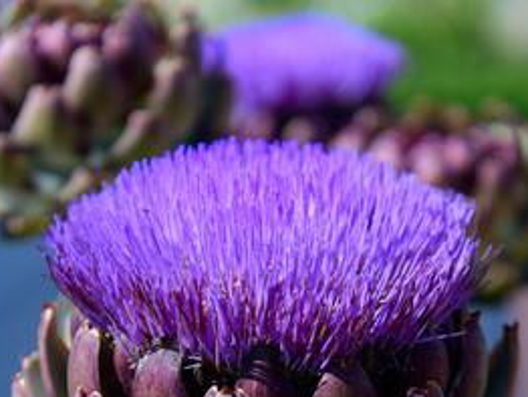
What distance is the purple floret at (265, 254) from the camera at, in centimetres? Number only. 54.8
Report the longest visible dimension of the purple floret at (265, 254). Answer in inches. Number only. 3.8
